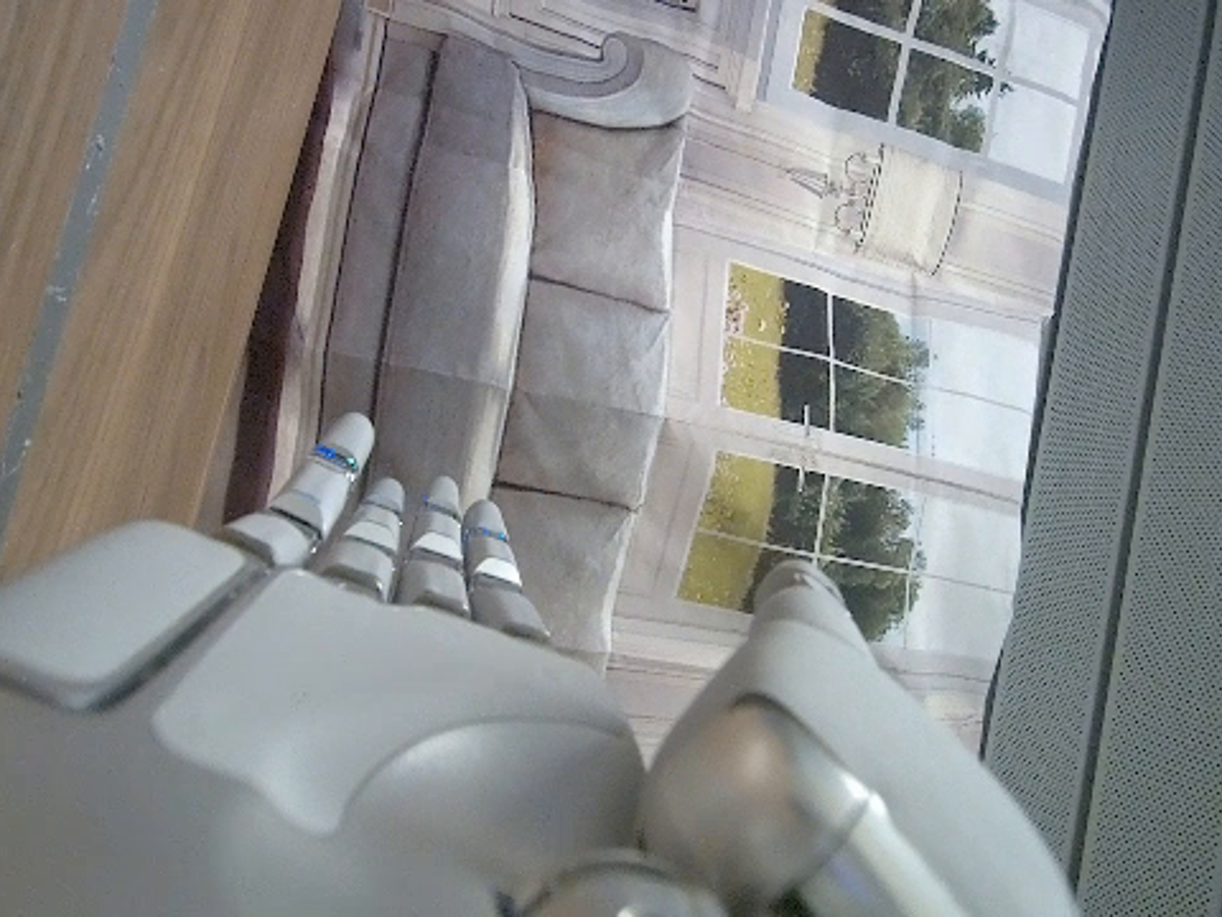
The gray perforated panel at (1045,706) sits 118.2 centimetres from the camera.
